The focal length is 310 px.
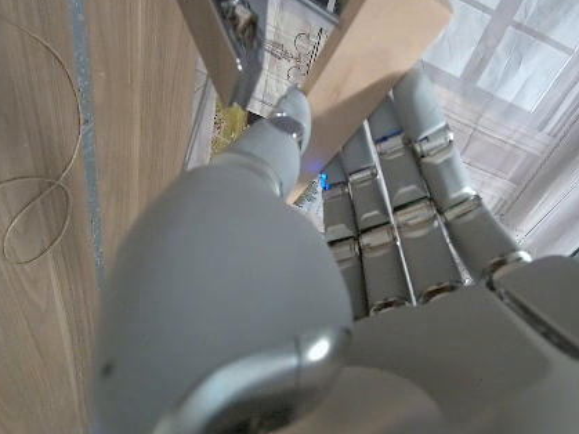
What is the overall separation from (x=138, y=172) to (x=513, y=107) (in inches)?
25.18

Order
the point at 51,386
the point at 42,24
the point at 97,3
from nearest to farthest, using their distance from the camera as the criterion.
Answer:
the point at 42,24, the point at 97,3, the point at 51,386

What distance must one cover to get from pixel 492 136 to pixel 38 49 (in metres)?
0.623

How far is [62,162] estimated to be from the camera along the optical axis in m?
0.400

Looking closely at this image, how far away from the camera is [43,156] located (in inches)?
14.65

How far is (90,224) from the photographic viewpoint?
0.486 metres

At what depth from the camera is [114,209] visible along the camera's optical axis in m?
0.528

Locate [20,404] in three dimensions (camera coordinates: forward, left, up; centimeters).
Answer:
(47.6, 37.3, -24.4)

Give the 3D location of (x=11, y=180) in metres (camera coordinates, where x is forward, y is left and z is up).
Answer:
(0.345, 0.267, 0.031)

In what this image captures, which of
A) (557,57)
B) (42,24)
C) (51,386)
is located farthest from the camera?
(51,386)

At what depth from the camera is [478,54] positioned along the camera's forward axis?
1.523ft

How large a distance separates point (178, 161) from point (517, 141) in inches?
25.86

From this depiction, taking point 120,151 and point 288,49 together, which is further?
point 288,49

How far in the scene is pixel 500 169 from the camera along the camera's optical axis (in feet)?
1.780

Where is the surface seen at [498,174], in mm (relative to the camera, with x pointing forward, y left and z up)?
(549, -405, 76)

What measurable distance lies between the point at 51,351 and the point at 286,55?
0.566 meters

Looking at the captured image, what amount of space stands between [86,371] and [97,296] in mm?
159

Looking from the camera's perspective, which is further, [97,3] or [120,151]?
[120,151]

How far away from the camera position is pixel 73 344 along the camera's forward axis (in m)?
0.552

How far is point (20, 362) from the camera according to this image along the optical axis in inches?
17.62

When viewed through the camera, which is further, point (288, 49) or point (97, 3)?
point (288, 49)

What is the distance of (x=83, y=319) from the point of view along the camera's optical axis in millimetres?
553

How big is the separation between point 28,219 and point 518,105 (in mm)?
701
